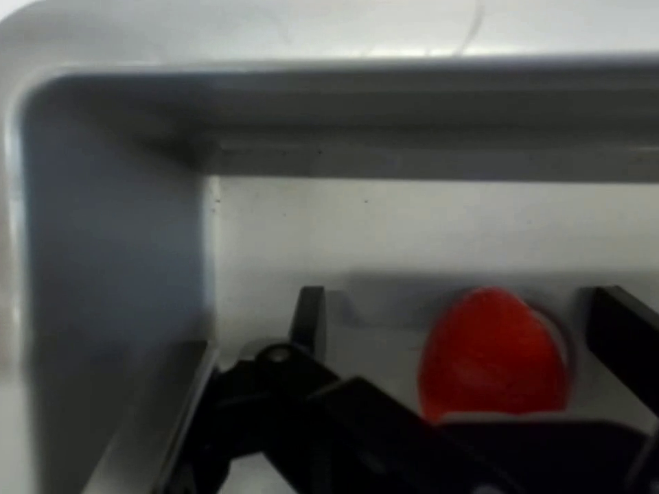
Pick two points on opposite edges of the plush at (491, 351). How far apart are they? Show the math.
Physical size ≈ 4.0 cm
Edge pixels: (421, 358), (560, 345)
Apparent size = √((560 − 421)² + (358 − 345)²) = 140 px
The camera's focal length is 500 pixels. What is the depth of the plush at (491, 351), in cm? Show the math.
Distance = focal length × physical size / apparent size = 500 × 4.0 / 140 = 14.3 cm
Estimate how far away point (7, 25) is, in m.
0.11
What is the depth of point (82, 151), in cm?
12.8
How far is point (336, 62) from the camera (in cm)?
9.9
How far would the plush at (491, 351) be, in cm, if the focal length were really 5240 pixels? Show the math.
Distance = focal length × physical size / apparent size = 5240 × 4.0 / 140 = 149.7 cm
